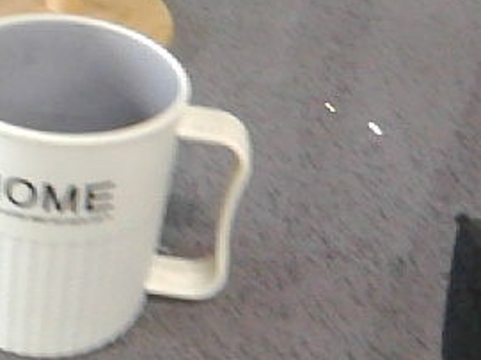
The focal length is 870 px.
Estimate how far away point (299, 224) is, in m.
0.39
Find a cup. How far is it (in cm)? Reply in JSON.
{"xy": [66, 112], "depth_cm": 34.0}
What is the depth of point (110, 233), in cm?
28.3
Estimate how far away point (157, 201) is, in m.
0.30
